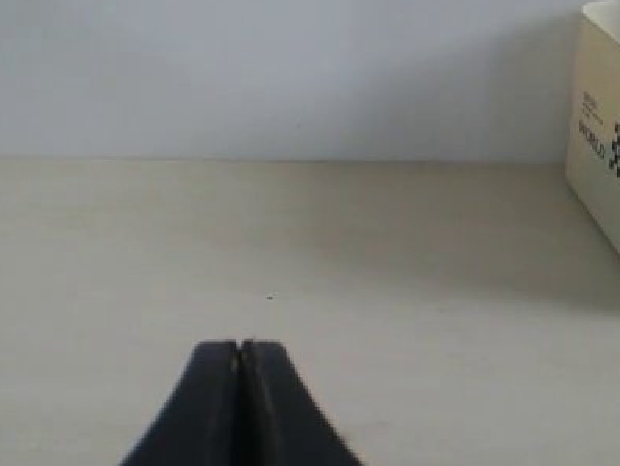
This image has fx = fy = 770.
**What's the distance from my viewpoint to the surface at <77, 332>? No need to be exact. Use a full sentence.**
In camera coordinates, the surface at <77, 332> has a depth of 0.48m.

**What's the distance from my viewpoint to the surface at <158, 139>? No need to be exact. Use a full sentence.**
In camera coordinates, the surface at <158, 139> has a depth of 0.67m.

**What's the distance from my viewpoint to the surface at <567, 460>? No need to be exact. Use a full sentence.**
In camera coordinates, the surface at <567, 460> has a depth of 0.40m.

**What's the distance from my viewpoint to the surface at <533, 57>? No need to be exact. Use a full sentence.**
In camera coordinates, the surface at <533, 57> has a depth of 0.62m.

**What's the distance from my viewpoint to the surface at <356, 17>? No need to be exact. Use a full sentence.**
In camera coordinates, the surface at <356, 17> has a depth of 0.61m.

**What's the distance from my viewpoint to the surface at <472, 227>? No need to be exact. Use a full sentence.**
In camera coordinates, the surface at <472, 227> has a depth of 0.59m.

